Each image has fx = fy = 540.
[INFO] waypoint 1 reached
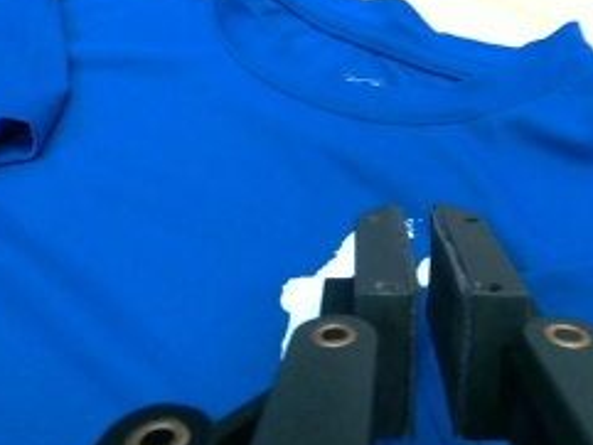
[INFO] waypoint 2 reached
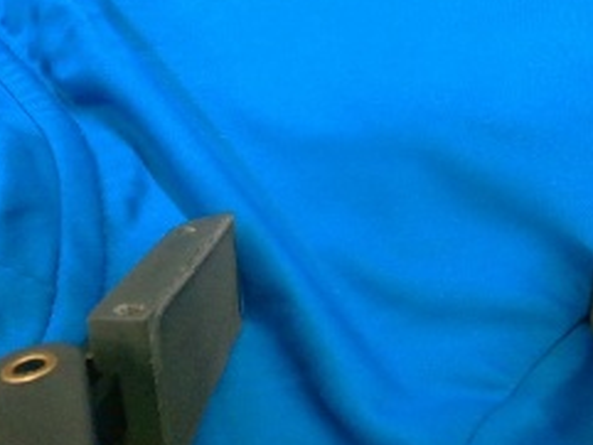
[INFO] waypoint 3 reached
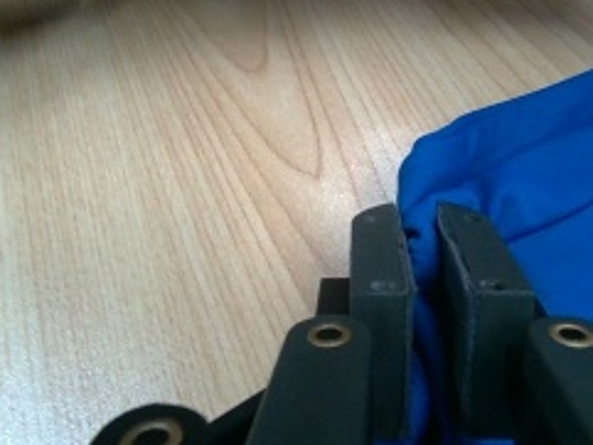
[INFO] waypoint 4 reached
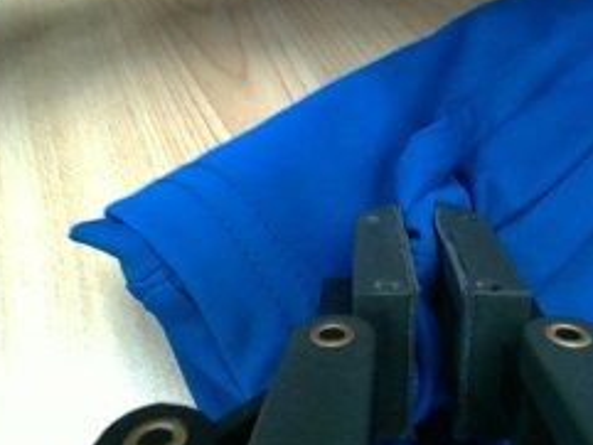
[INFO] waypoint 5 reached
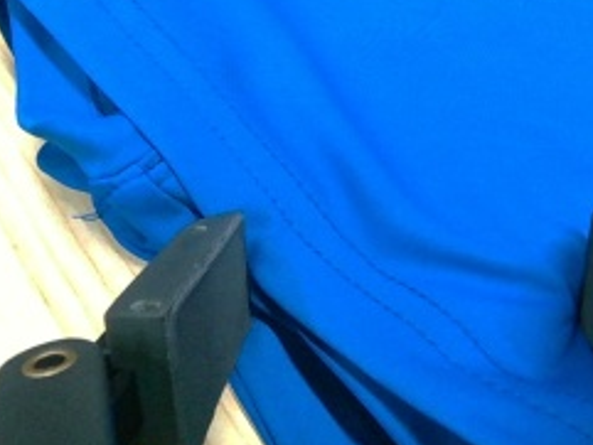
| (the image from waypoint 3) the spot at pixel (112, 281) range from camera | 0.123 metres |
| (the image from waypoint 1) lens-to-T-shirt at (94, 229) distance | 0.158 metres |
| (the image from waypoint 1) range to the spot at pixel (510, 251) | 0.133 metres |
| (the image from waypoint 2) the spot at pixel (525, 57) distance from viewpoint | 0.127 metres |
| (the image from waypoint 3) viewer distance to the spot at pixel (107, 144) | 0.143 metres |
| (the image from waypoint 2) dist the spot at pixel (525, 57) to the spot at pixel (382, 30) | 0.037 metres |
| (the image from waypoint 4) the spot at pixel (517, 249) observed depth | 0.098 metres |
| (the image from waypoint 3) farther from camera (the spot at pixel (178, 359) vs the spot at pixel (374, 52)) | The spot at pixel (374, 52) |
